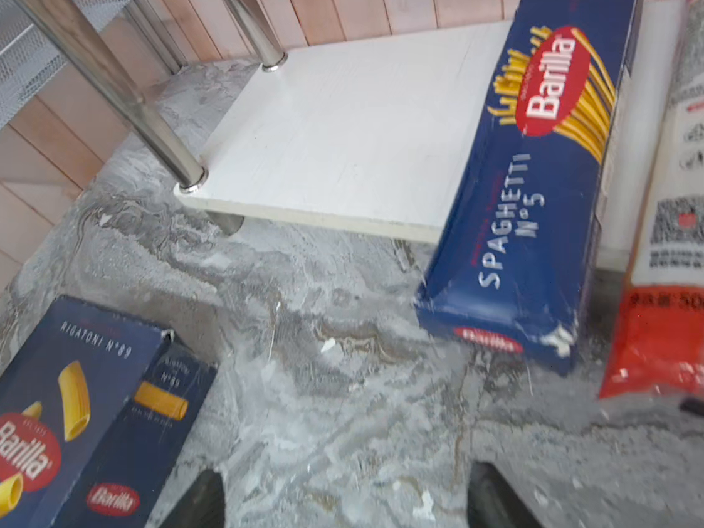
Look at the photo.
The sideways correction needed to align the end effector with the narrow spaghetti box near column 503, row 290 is 7.1 cm to the right.
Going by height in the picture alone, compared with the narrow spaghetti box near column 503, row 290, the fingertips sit lower.
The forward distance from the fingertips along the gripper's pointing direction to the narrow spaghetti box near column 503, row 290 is 8.8 cm.
